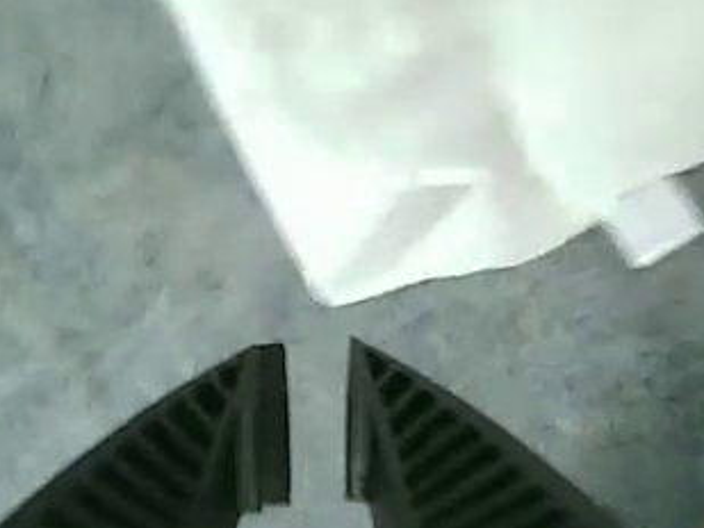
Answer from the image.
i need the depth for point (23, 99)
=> 19.8 centimeters
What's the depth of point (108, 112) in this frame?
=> 19.9 centimeters
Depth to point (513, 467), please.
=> 10.7 centimeters
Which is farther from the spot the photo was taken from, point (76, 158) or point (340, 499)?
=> point (340, 499)
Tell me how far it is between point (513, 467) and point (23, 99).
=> 13.2 centimeters
